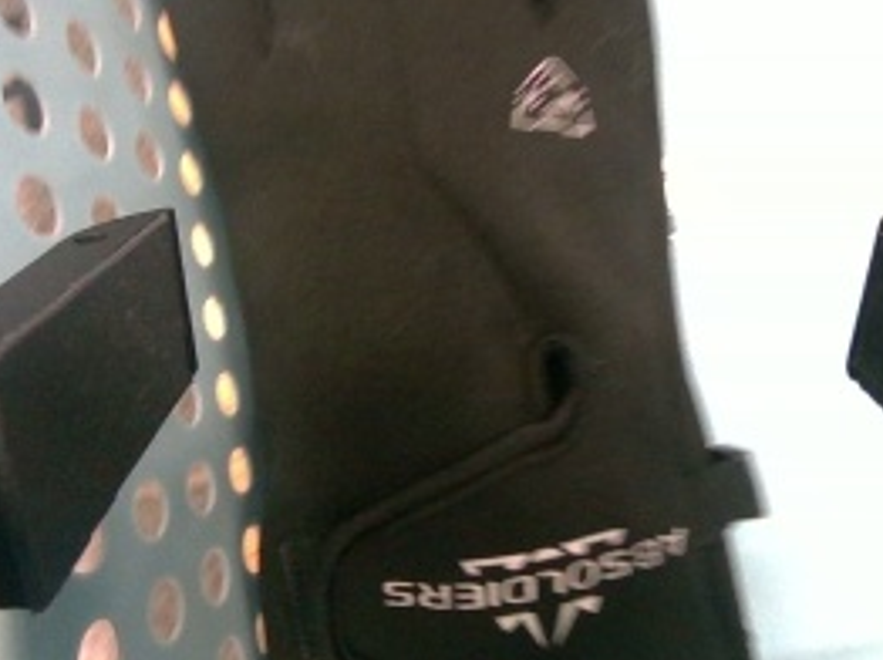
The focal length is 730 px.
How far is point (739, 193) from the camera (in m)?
0.155
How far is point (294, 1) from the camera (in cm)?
13.0
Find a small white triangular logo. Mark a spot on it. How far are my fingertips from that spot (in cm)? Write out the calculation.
Where the fingertips would meet: at (540, 276), depth ≈ 11.2 cm
Small white triangular logo: at (551, 109), depth ≈ 12.7 cm
Ahead = object depth − fingertip depth = 12.7 − 11.2 = 1.5 cm
Right of the fingertips ≈ 0.3 cm
Down from the fingertips ≈ -2.9 cm
Total distance = √(ahead² + right² + down²) = √(1.5² + 0.3² + (-2.9)²) = 3.3 cm
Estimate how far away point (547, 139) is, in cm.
12.6
